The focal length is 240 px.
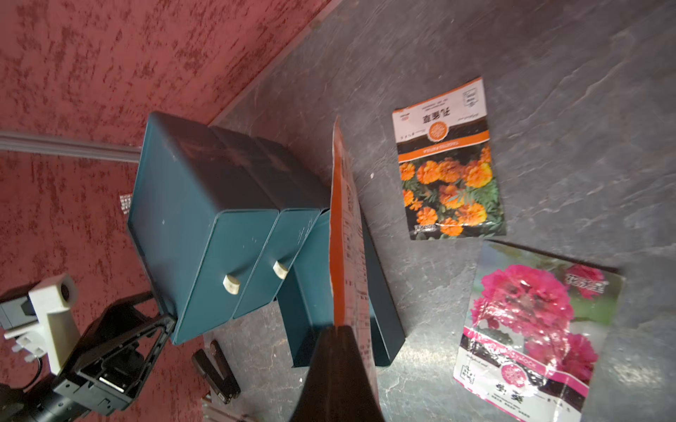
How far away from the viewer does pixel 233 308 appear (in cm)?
32.8

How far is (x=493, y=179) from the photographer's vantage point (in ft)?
0.90

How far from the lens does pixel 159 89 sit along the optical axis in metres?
0.54

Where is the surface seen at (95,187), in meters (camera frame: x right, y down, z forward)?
(-0.662, -0.049, 0.658)

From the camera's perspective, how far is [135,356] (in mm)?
271

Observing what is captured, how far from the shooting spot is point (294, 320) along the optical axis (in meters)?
0.42

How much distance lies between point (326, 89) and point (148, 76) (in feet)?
1.28

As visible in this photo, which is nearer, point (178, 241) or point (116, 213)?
point (178, 241)

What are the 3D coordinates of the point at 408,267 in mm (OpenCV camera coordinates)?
(107, 80, 338)

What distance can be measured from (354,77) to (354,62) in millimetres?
23

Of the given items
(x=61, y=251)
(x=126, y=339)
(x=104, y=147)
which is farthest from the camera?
(x=104, y=147)

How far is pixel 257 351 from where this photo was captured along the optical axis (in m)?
0.56

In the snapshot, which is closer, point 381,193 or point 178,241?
point 178,241

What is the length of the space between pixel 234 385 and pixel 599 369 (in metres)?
0.69

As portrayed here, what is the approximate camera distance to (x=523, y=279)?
0.26m

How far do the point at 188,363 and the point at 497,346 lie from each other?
0.84 metres

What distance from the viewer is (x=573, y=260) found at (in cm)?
23.9
